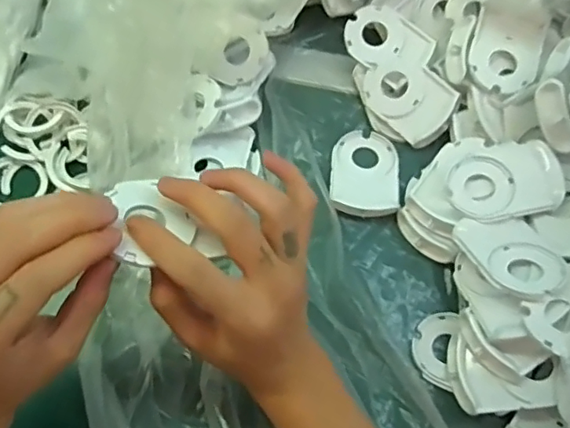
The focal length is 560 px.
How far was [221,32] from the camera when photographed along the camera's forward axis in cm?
47.3

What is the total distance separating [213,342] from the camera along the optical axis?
0.303 meters

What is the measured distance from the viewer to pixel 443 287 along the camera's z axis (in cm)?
44.7

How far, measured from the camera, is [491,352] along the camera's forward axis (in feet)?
1.257

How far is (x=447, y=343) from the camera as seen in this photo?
42.1 centimetres

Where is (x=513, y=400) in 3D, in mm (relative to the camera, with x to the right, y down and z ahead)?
(157, 128, 379)

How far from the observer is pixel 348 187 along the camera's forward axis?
472 millimetres

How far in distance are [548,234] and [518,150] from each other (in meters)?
0.072

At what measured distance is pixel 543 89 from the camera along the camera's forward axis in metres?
0.423

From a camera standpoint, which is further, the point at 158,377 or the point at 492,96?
the point at 492,96

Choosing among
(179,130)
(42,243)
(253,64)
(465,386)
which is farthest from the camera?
(253,64)

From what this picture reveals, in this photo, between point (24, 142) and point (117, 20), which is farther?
point (24, 142)

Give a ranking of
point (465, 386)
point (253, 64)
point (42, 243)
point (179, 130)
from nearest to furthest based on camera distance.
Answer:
point (42, 243) < point (465, 386) < point (179, 130) < point (253, 64)

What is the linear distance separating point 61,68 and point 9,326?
29.5 centimetres

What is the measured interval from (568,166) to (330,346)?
0.239 metres

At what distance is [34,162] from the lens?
1.547ft

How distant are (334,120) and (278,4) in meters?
0.113

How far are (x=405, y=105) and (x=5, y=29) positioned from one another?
35.8 centimetres

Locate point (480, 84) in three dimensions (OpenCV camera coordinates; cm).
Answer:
(16.3, -10.8, 46.8)

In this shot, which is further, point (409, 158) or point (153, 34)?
point (409, 158)

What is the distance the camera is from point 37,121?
0.473 meters

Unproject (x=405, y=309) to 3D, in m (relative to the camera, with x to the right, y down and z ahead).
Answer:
(0.095, 0.075, 0.439)

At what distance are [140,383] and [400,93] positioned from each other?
1.068 feet
